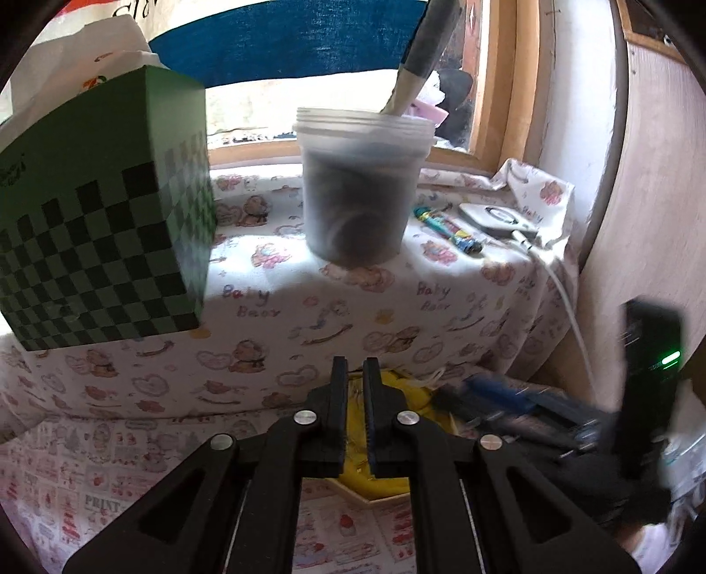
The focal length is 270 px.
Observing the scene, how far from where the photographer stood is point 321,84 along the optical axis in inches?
5.76

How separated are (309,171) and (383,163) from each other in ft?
0.16

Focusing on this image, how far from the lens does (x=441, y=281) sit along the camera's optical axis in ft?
0.64

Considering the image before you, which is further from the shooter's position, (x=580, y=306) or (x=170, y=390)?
(x=580, y=306)

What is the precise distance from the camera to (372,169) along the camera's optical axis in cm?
14.7

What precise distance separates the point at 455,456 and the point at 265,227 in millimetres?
217

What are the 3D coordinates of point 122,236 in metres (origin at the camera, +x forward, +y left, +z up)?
(0.084, 0.098, 0.025)

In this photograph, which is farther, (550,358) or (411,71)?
(550,358)

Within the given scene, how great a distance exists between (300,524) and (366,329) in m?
0.17

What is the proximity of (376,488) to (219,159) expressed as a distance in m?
0.32

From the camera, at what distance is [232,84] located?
0.468 ft

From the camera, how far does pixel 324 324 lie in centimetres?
19.0

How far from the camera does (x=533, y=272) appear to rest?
23.4 cm

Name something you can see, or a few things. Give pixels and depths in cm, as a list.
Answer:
- yellow-lined box [389, 485]: 16.7 cm

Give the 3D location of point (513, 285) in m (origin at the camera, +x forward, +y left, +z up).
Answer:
(0.234, -0.160, 0.009)

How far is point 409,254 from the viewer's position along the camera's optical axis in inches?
8.12

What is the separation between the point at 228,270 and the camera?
170 millimetres
